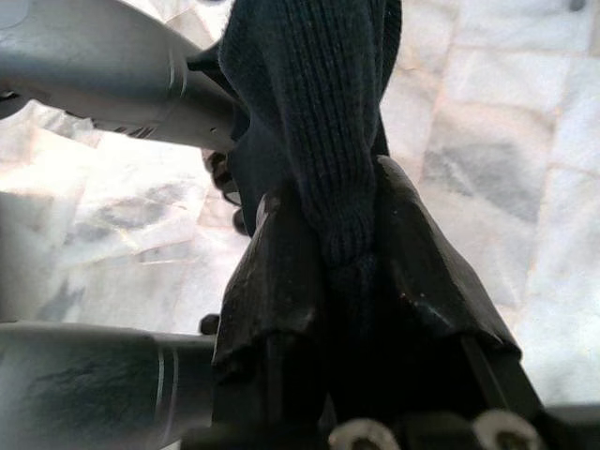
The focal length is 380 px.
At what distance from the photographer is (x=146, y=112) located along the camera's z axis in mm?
289

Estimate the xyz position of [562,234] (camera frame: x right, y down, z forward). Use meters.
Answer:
(0.509, 0.028, 0.734)

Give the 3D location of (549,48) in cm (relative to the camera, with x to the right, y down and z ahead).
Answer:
(55.0, -38.3, 83.6)

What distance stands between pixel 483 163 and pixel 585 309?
0.334m

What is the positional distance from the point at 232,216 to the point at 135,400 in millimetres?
619

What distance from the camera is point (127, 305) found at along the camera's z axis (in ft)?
2.716

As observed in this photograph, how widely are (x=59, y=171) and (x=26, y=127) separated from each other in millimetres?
172

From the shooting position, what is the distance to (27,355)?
0.194 m

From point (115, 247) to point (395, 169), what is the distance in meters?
0.907

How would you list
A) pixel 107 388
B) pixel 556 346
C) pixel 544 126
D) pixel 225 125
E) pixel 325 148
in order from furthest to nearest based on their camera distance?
pixel 544 126 → pixel 556 346 → pixel 225 125 → pixel 107 388 → pixel 325 148

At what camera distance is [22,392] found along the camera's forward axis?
184 millimetres

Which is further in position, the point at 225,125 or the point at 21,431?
the point at 225,125

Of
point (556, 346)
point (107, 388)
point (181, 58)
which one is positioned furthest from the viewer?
point (556, 346)

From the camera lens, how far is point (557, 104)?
0.800 metres

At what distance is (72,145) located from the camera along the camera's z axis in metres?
0.949

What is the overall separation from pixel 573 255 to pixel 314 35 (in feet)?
2.784

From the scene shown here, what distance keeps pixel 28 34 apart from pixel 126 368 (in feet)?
0.664

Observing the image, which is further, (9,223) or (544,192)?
(9,223)

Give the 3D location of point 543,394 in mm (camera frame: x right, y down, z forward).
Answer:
(438, 315, 683)

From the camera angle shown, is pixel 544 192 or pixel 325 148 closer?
pixel 325 148

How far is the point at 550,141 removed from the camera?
30.80 inches

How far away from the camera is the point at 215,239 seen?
0.826 metres

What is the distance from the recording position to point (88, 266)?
86.4 cm
